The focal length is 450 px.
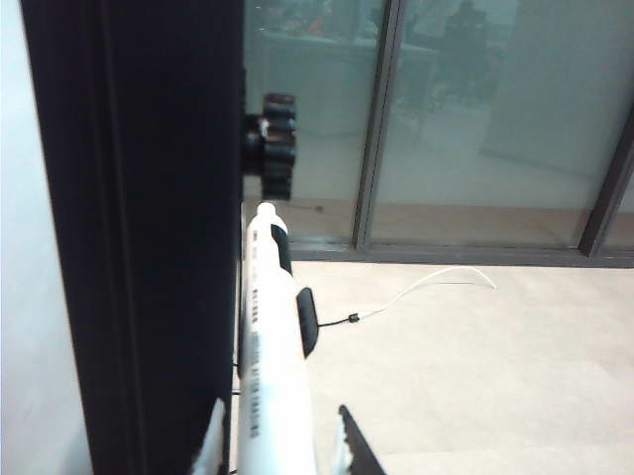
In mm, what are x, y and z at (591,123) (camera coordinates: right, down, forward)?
(1086, -456, 1827)

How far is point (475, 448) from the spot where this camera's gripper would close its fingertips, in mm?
1253

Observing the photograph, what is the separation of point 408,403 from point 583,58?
1422mm

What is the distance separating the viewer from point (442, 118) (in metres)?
1.754

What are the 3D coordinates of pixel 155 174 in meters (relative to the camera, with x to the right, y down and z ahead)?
(-0.029, -0.011, 0.078)

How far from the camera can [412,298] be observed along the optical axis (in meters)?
1.775

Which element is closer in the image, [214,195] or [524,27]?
[214,195]

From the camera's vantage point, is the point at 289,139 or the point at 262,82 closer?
the point at 289,139

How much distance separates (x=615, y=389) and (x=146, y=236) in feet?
5.667

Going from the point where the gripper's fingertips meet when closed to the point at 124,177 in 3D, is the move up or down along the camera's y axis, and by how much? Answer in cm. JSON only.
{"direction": "up", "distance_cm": 4.7}

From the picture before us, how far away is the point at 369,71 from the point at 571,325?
1.222m

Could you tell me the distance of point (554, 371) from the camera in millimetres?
1483

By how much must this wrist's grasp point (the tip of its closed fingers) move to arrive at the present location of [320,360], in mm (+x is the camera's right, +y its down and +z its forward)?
(2, 352, 1311)

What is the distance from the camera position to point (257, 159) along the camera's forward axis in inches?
3.68

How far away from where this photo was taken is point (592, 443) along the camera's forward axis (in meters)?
1.220

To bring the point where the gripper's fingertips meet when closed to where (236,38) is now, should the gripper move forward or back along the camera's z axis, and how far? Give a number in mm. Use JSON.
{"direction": "back", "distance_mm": 23}

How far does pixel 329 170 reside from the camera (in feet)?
5.961

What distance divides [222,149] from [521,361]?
164.0 centimetres

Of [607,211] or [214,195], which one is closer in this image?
[214,195]

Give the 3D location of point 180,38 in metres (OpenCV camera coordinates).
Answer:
(-0.022, -0.030, 0.070)

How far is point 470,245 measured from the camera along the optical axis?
2058mm

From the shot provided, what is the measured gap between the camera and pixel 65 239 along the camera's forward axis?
0.288 ft

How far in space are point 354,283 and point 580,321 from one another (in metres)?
0.886

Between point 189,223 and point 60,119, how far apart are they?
0.027 m

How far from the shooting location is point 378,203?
1.903 m
